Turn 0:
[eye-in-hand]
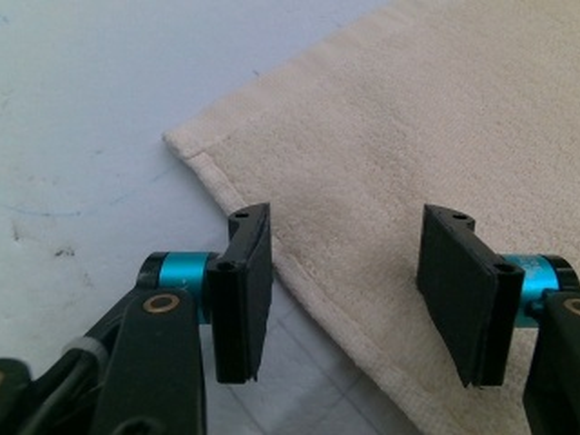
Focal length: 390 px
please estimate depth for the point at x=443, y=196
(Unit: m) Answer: The depth is 0.107 m.
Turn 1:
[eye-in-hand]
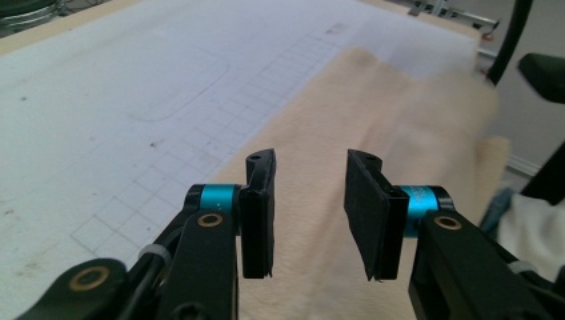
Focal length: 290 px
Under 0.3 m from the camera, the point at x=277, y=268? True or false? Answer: True.
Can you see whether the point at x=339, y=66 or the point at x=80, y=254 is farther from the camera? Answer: The point at x=339, y=66 is farther.
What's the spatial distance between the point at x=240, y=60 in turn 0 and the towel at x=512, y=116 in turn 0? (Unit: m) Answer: It comes to 0.101 m.
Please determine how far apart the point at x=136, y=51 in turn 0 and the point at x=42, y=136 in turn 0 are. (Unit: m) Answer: Just about 0.044 m.
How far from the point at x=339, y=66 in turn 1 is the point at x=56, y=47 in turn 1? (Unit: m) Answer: roughly 0.365 m
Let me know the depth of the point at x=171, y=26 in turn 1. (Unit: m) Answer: About 0.426 m from the camera.
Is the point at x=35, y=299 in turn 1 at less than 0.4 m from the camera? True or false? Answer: True.
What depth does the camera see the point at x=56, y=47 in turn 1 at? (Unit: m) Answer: Looks like 0.361 m.
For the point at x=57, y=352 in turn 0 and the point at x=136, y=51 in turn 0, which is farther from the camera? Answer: Looks like the point at x=136, y=51 in turn 0.
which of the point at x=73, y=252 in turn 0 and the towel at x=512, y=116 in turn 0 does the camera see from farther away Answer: The farther one is the towel at x=512, y=116 in turn 0.
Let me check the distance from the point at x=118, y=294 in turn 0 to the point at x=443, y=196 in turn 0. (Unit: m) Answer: Somewhere around 0.091 m.
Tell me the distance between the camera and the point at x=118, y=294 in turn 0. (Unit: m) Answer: The depth is 0.105 m.
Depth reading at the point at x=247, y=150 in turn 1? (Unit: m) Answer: Around 0.281 m.
